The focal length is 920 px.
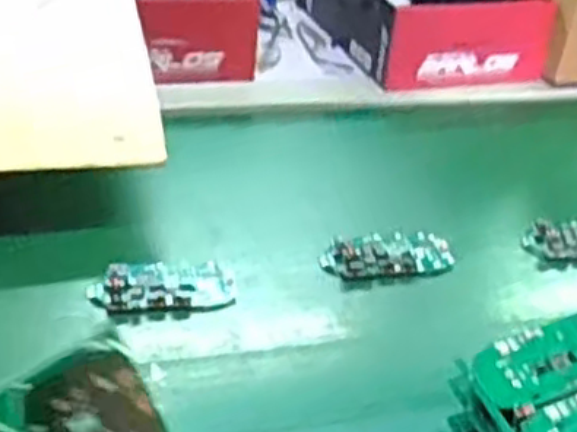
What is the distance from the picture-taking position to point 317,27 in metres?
1.041

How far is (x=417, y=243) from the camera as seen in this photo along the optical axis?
71.4 centimetres

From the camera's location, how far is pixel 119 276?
25.18 inches

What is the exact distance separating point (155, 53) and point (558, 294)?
438 mm

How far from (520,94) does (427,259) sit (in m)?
0.352

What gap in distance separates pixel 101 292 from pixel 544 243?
345 millimetres

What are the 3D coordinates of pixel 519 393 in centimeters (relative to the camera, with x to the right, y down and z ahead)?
(12.0, 9.2, 48.0)

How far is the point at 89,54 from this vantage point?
28.16 inches

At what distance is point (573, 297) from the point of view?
0.702 metres

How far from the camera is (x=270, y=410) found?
55.9 cm

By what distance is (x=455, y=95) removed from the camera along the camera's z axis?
96.6 cm

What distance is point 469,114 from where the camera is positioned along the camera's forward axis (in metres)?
0.983

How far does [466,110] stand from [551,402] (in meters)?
0.552

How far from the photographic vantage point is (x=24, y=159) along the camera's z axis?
0.657 m

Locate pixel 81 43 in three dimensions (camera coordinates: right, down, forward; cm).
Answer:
(-16.4, -13.7, 72.1)

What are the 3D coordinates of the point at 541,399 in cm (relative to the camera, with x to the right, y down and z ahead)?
(13.0, 9.4, 47.5)
